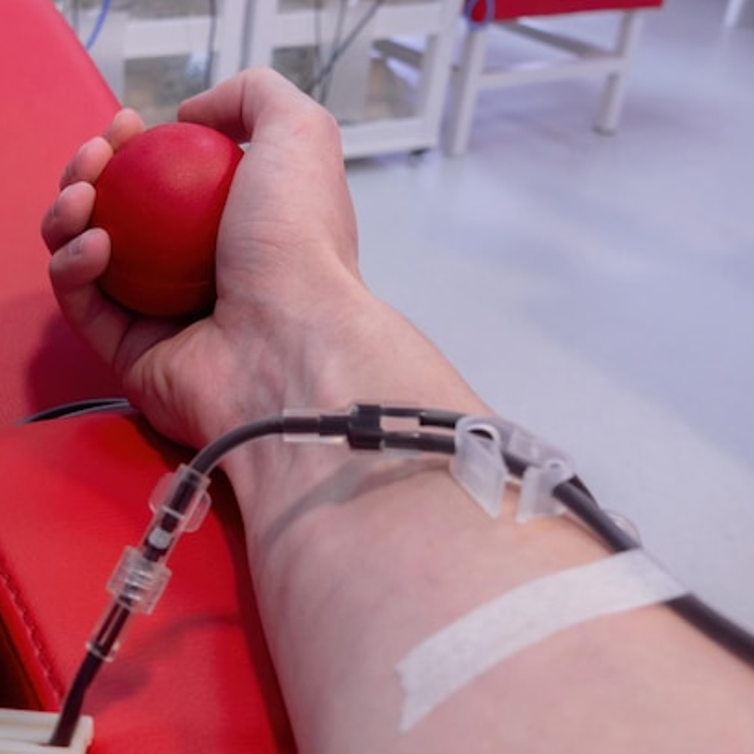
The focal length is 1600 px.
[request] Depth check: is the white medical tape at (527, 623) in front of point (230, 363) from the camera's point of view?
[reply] Yes.
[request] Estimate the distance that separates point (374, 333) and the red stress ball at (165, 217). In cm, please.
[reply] They're about 9 cm apart.
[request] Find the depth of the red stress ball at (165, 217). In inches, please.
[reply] About 21 in from the camera.
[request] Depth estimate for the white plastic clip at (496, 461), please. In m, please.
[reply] 0.42 m or so.
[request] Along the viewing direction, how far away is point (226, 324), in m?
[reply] About 0.53 m.
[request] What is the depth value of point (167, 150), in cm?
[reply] I'd say 54 cm.
